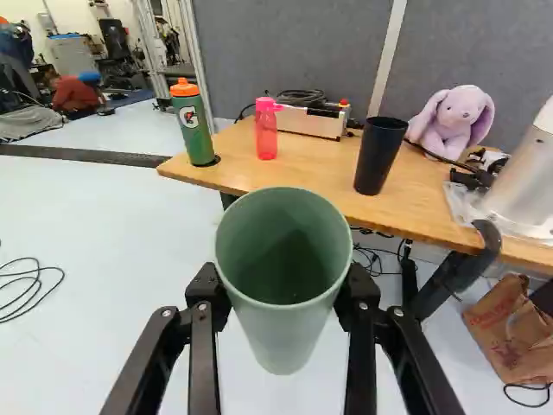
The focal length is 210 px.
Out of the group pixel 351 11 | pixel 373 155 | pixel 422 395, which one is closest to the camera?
pixel 422 395

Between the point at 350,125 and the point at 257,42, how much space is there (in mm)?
515

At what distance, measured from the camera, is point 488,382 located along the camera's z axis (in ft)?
2.34

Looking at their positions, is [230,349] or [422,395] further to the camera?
[230,349]

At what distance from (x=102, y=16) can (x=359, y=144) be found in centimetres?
688.7

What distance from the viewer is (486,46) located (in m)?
0.61

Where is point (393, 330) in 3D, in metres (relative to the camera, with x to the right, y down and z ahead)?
(0.059, 0.062, 0.111)

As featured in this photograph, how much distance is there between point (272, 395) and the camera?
66.5 centimetres

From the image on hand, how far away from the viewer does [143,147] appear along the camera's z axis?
221.8 cm

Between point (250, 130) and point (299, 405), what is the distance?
0.99 m

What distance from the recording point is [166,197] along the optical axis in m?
1.52

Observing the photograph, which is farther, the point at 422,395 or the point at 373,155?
the point at 373,155

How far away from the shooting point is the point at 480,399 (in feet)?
2.16

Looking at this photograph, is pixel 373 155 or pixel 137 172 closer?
pixel 373 155

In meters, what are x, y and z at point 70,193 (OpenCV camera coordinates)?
(-1.681, -0.178, 1.569)

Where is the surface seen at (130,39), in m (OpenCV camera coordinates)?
(-3.930, -4.488, 5.040)

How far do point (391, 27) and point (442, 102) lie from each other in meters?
0.33

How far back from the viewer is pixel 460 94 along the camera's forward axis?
541 millimetres

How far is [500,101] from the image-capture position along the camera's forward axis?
67.3cm

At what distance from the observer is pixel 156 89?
291.1 centimetres

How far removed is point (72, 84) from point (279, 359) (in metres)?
4.52

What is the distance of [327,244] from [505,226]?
46.0 centimetres

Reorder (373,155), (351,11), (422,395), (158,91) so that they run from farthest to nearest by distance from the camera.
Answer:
(158,91), (351,11), (373,155), (422,395)
